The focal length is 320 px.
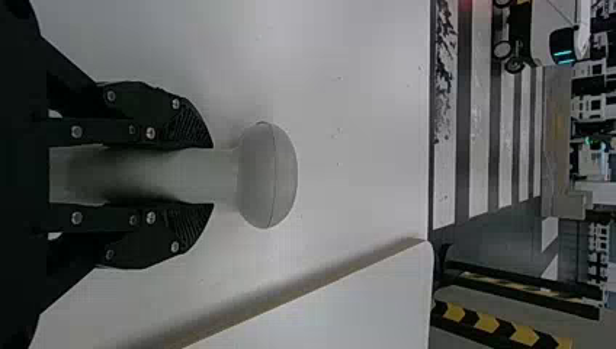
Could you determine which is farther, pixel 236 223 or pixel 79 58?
pixel 236 223

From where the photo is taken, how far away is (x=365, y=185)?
366 millimetres

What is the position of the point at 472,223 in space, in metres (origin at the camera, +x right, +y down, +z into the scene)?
(1.463, 0.458, 2.872)

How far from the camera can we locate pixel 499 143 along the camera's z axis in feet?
11.126

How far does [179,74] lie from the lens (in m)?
0.212

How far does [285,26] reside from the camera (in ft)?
0.911

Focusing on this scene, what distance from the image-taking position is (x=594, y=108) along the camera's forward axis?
6.959 m

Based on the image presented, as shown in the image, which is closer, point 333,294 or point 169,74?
point 169,74

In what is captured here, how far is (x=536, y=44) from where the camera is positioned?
2.928 m

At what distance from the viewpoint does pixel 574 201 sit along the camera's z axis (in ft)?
17.150

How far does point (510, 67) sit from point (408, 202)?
369.6 centimetres

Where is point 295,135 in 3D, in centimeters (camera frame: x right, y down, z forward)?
(-1.6, -3.4, 28.8)

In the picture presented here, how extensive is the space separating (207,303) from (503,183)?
4.003 meters

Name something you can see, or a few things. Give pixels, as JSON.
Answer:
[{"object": "scanner", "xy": [268, 175]}]

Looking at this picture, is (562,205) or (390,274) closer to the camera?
(390,274)

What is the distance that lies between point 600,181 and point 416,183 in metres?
10.410

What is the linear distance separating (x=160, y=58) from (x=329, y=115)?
0.165 metres

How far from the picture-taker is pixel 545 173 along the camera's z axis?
17.360 ft
